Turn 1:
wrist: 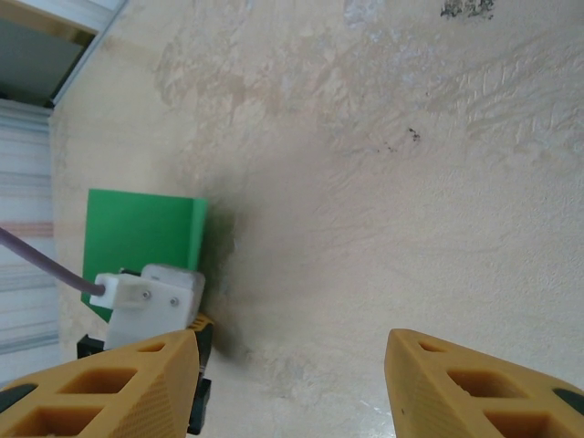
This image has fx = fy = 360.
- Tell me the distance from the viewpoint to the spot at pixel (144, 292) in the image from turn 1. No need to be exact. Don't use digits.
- Two hundred forty-seven millimetres.
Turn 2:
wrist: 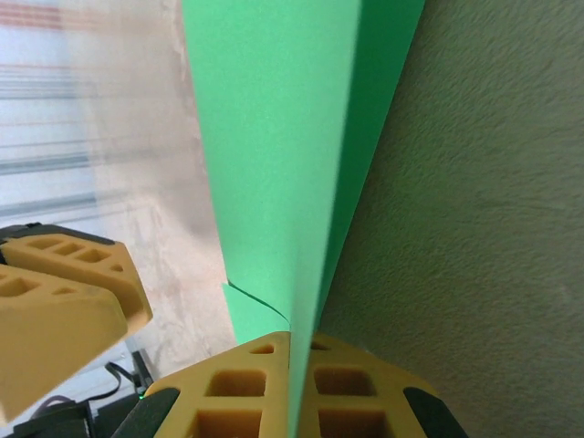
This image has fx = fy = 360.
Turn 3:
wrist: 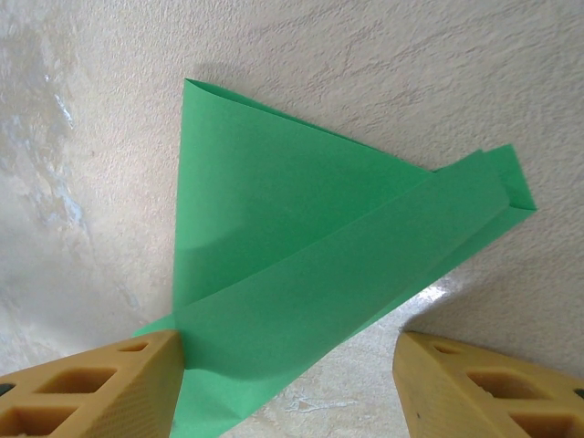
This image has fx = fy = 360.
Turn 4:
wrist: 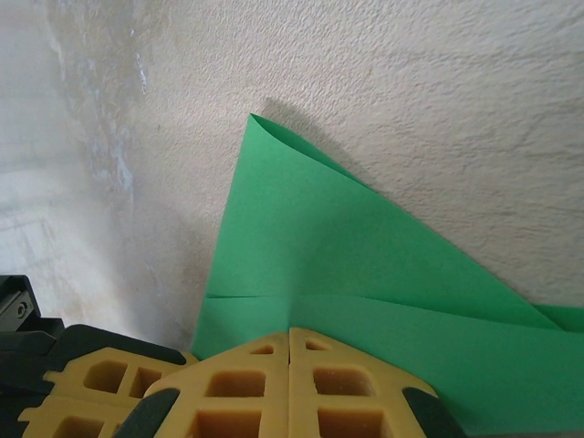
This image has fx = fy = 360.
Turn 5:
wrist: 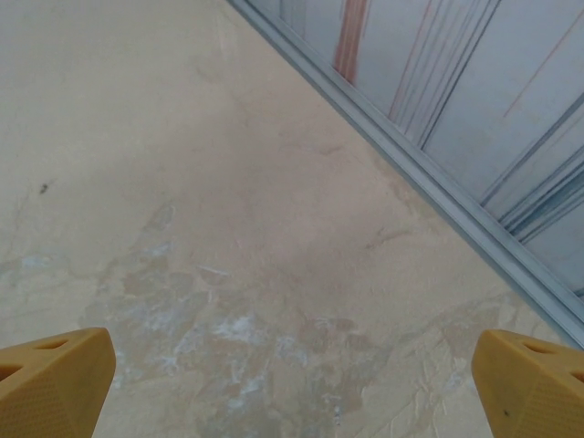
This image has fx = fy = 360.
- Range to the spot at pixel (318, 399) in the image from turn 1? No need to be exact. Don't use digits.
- Two hundred sixty-two millimetres.
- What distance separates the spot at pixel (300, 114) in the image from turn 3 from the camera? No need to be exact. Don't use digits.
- Eighty-one millimetres.
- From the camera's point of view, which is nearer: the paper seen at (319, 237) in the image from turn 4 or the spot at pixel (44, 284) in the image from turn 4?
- The paper seen at (319, 237) in the image from turn 4.
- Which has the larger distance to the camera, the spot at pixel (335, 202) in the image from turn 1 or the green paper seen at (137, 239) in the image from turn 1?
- The green paper seen at (137, 239) in the image from turn 1.
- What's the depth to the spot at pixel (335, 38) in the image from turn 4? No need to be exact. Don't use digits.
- Sixty-five millimetres.
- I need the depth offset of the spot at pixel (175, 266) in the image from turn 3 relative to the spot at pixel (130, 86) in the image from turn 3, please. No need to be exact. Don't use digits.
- Twenty millimetres.
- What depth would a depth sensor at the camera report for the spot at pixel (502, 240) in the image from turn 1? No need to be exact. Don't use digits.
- One hundred eighty-three millimetres.
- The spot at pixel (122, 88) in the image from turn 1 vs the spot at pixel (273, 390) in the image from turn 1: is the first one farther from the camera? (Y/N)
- Y.
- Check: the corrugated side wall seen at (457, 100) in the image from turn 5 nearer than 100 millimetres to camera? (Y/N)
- N.
